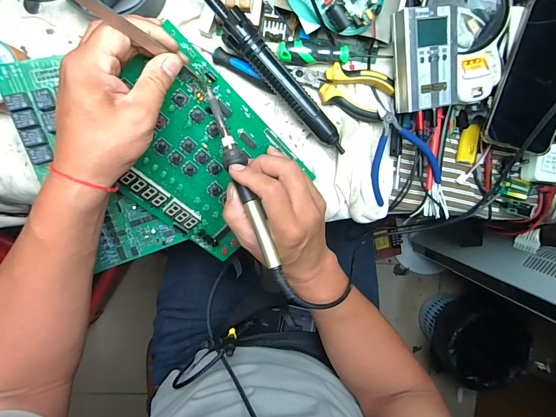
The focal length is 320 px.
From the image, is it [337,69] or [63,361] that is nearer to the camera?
[63,361]

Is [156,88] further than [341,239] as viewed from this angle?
No

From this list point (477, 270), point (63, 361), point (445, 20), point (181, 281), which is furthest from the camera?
point (477, 270)

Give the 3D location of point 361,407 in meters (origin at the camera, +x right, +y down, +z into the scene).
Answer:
(0.104, 0.248, 0.401)

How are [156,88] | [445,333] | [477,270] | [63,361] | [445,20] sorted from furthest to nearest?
[445,333] > [477,270] > [445,20] > [63,361] > [156,88]

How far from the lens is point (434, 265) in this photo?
1117 mm

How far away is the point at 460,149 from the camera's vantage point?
0.42m

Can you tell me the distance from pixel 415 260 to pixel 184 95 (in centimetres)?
103.3

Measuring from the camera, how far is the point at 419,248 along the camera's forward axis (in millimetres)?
1111

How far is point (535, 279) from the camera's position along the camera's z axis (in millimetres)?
681

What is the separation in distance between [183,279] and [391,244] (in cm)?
69.8

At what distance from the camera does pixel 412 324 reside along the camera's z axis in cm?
117.3

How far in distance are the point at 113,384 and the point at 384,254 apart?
92.6cm

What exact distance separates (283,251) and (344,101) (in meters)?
0.19

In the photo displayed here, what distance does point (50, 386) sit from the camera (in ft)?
0.94

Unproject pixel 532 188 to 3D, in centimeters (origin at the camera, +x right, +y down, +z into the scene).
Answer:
(34.4, -2.7, 43.5)

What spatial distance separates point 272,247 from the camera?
0.29 m

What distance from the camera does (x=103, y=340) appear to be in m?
1.00

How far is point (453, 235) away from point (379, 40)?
597 mm

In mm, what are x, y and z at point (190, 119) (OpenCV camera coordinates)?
(-88, -89, 323)

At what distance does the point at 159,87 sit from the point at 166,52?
29mm

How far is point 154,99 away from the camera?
0.25 meters

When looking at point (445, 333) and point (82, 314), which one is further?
point (445, 333)
